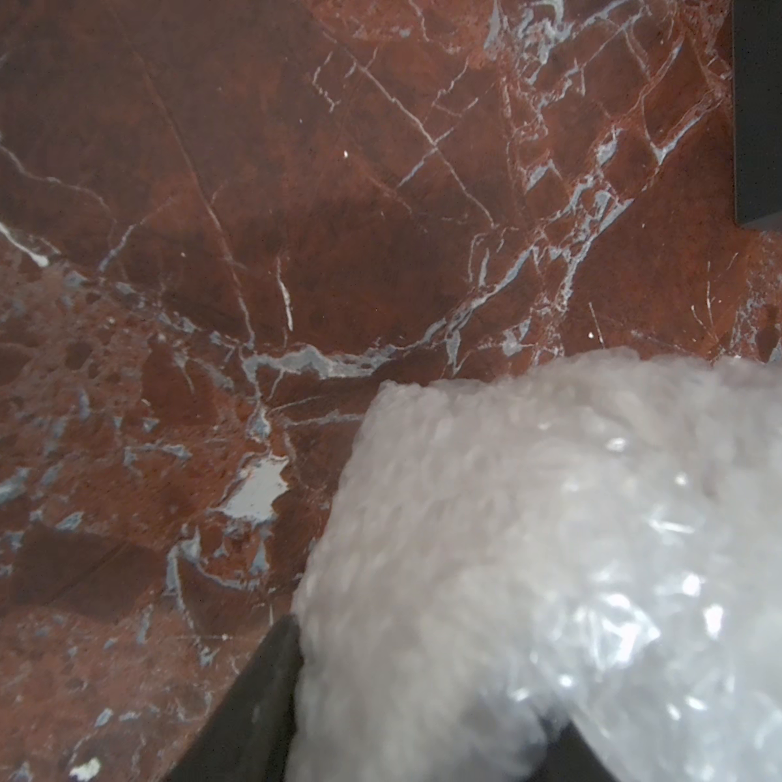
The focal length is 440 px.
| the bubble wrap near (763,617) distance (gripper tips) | 6.6 centimetres |
